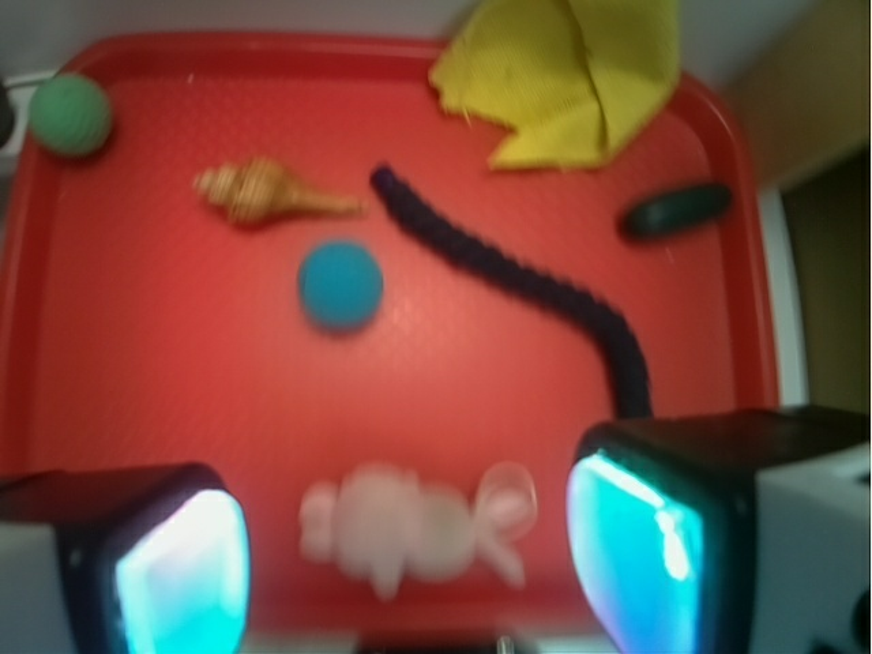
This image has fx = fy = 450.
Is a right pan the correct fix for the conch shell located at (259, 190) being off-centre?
no
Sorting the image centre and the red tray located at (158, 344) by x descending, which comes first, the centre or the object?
the centre
